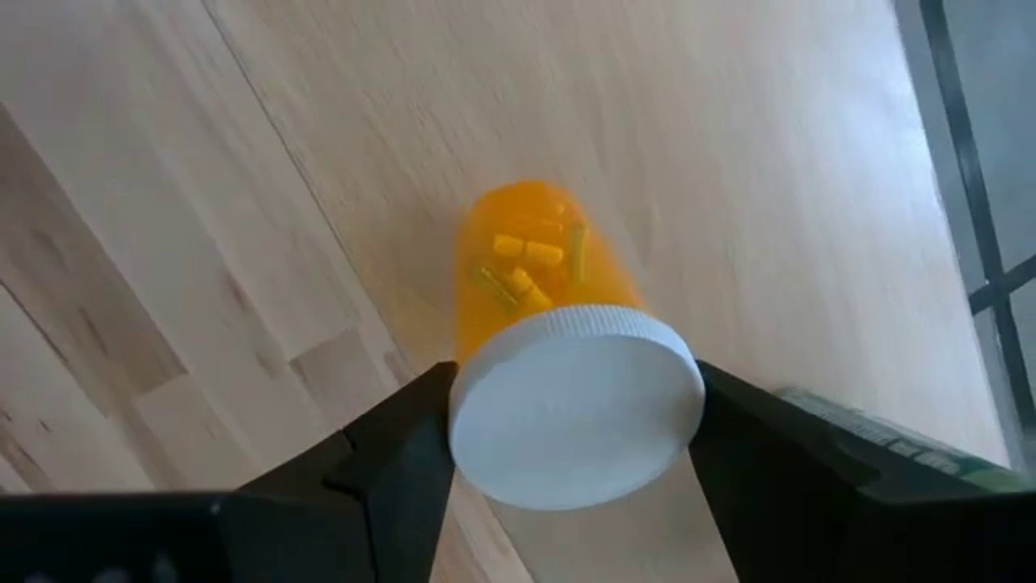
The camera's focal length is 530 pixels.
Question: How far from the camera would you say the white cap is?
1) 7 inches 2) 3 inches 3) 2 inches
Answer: 2

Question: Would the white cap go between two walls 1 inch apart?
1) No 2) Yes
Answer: 1

